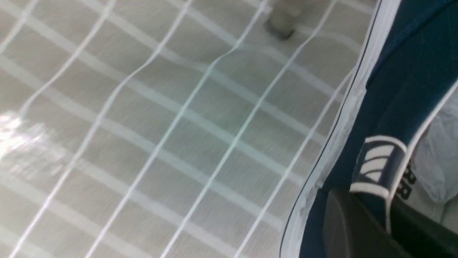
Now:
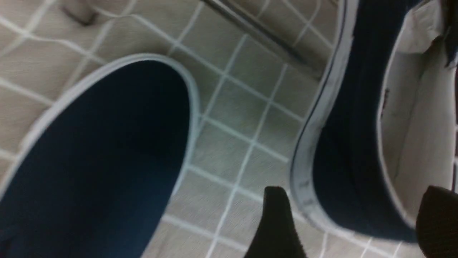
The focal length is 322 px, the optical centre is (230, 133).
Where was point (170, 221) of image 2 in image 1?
hidden
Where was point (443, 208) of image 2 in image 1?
on the gripper
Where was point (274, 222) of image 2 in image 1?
on the gripper
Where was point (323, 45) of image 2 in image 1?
out of view
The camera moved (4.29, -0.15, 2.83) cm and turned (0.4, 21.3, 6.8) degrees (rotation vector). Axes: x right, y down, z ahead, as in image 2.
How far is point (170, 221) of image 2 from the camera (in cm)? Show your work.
Same point in image 1: hidden, so can't triangulate
Depth by eye ≈ 23.4 cm
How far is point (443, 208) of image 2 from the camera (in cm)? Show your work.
Same point in image 1: it moves with the camera, so can't triangulate
Depth by eye ≈ 10.6 cm
